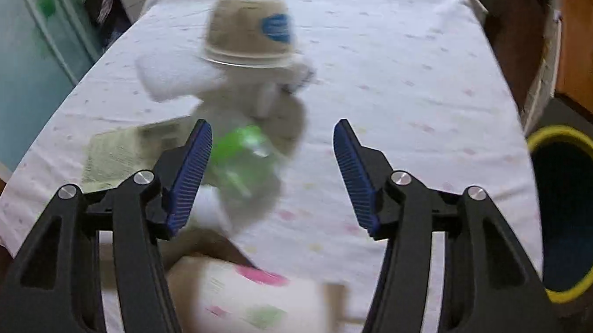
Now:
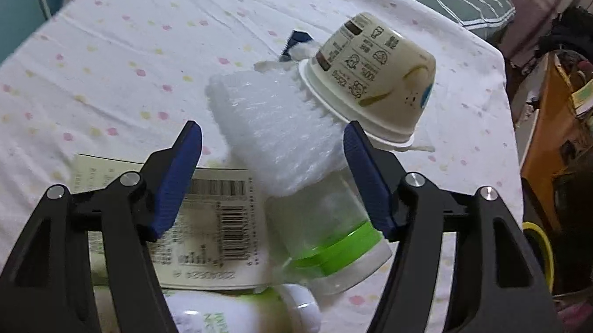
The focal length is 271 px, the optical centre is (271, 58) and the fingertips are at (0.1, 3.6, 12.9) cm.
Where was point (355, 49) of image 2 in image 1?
[215, 19]
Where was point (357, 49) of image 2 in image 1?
[215, 18]
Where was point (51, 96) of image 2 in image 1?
[83, 122]
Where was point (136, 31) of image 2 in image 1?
[133, 71]
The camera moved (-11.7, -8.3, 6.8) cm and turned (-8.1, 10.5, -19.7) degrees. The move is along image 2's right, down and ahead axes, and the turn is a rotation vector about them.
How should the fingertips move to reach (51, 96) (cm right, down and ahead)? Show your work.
In image 1: (83, 122)
Lens distortion: too large to triangulate
Depth ~ 17.3 cm
Right of the camera ~ -18.8 cm
Down from the camera ~ 3.3 cm
From the fingertips = (right, down, depth) - fingertips = (-18.8, 3.3, 17.3) - (0.1, 3.6, 12.9) = (-18.9, -0.3, 4.4) cm
Would the fingertips close on that exact spot? no
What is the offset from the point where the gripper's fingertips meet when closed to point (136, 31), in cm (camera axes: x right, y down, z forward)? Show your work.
In image 1: (133, 71)
Lens distortion: too large to triangulate
Depth ~ 24.6 cm
Right of the camera ~ -13.5 cm
Down from the camera ~ -2.7 cm
From the fingertips = (right, down, depth) - fingertips = (-13.5, -2.7, 24.6) - (0.1, 3.6, 12.9) = (-13.6, -6.3, 11.7) cm
Would the fingertips close on that exact spot? no
